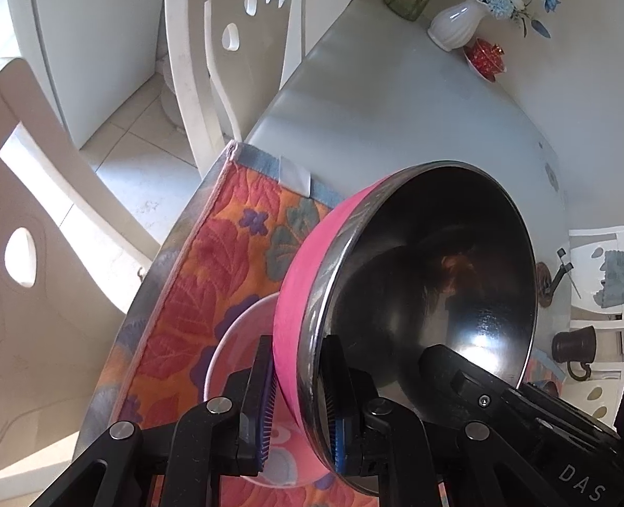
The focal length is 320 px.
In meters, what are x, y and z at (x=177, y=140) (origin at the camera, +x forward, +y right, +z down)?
(1.035, -0.481, -0.412)

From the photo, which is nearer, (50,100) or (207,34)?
(207,34)

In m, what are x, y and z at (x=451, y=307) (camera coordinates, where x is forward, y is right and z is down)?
(0.149, 0.071, 0.027)

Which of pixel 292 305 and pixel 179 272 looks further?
pixel 179 272

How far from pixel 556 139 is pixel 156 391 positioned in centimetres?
116.9

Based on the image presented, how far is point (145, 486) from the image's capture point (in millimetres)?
55

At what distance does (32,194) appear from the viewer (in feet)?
0.537

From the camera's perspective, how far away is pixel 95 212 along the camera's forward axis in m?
0.247

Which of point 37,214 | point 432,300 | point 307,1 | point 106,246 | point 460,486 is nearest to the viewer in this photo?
point 460,486

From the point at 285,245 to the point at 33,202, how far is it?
222 mm

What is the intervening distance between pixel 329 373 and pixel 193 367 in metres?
0.174

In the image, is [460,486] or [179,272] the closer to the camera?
[460,486]

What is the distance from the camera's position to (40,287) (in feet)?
0.653

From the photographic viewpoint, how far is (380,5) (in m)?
0.537

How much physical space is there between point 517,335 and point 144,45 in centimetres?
124.1

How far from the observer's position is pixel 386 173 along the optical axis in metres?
0.386

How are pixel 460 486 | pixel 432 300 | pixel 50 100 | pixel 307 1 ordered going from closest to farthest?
pixel 460 486
pixel 432 300
pixel 307 1
pixel 50 100

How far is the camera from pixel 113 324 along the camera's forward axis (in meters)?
0.332

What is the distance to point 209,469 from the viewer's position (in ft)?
0.178

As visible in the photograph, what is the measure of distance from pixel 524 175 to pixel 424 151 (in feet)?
1.192

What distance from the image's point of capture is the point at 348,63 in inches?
16.54

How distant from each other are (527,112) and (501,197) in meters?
0.943

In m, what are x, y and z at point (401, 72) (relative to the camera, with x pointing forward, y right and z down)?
(0.476, 0.158, -0.313)
